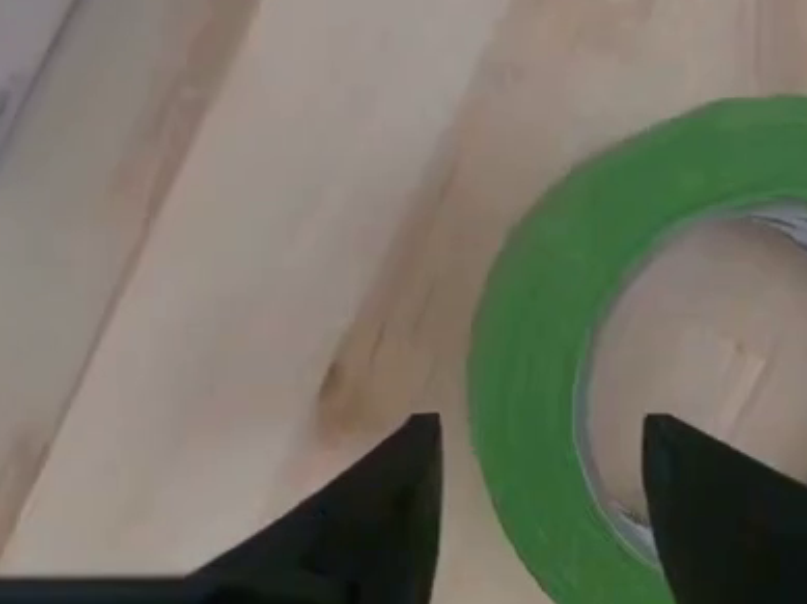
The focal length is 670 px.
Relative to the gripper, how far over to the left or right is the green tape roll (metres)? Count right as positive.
+0.05
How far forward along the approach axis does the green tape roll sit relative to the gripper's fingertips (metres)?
0.04
